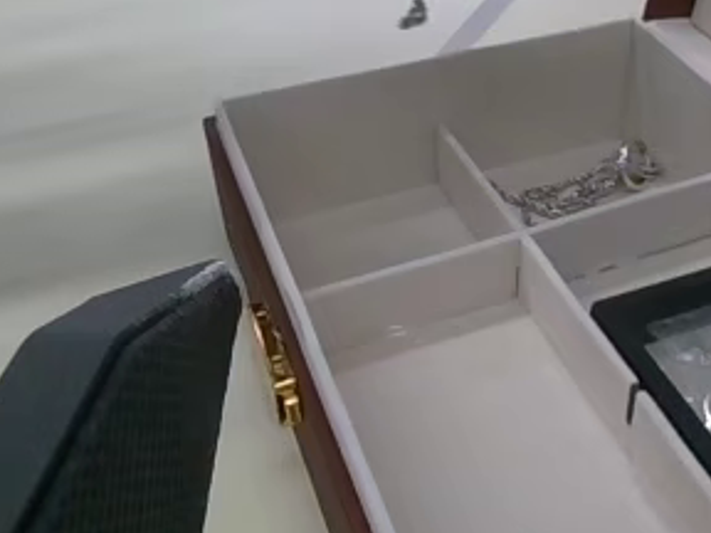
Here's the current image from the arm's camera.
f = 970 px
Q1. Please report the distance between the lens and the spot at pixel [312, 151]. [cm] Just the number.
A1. 34.3

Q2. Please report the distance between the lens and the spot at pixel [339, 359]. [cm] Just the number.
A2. 30.1

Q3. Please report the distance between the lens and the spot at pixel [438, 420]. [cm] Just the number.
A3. 28.3

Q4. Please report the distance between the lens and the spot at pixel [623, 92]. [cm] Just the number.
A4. 36.4

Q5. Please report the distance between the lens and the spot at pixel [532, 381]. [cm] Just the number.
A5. 29.1

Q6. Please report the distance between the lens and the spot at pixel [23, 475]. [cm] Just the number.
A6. 6.6

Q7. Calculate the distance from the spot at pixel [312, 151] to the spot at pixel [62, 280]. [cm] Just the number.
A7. 9.8

